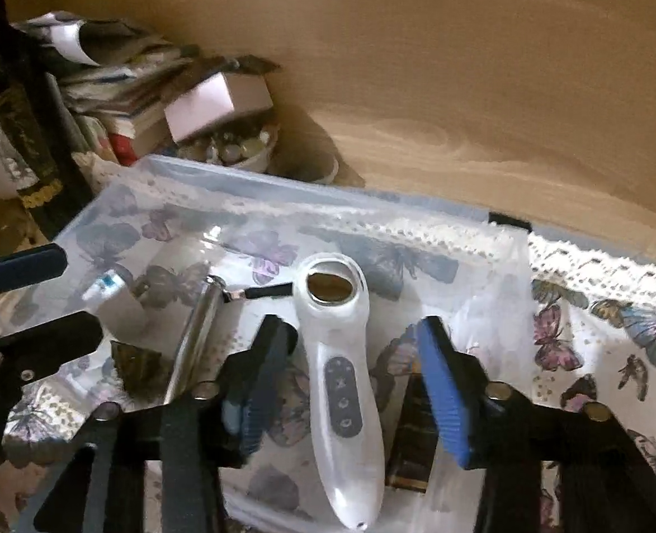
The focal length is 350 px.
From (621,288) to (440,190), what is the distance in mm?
194

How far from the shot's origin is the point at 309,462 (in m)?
0.159

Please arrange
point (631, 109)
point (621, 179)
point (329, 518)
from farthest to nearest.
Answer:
point (621, 179) → point (631, 109) → point (329, 518)

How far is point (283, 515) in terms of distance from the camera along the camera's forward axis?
0.454ft

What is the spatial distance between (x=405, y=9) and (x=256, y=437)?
0.280m

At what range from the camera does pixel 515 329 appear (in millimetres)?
132

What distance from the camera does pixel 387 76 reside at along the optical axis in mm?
253

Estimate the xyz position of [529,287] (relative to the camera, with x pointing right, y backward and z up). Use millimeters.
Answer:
(91, -137, -11)

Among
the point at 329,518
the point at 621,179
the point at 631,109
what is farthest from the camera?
the point at 621,179

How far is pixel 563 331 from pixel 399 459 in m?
0.145

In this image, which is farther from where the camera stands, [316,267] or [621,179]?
[621,179]

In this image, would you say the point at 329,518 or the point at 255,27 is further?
the point at 255,27

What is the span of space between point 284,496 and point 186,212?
229mm

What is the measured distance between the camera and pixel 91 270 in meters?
0.239

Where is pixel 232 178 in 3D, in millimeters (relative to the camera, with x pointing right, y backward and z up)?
(-59, -201, 53)

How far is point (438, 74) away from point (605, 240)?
0.799ft

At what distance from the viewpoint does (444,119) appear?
26.3 centimetres

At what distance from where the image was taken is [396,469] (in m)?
0.147

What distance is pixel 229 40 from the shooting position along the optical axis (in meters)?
0.268

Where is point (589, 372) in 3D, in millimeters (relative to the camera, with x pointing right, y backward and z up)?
(172, -175, -75)

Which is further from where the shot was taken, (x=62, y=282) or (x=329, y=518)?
(x=62, y=282)

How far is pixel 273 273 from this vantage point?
0.243 meters

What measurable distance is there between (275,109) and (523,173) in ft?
0.798
